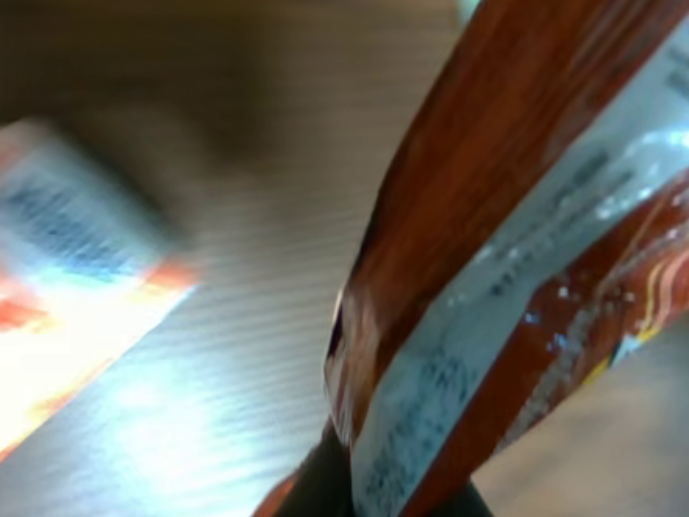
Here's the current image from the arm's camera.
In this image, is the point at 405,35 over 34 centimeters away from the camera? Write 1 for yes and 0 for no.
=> 0
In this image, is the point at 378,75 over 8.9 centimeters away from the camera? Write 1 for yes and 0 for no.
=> 1
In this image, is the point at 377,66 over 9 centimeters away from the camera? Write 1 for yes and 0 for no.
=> 1
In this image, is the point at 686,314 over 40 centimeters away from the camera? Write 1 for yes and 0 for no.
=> 0
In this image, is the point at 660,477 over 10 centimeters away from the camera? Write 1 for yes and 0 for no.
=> 1
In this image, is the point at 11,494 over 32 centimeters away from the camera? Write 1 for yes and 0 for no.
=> 0
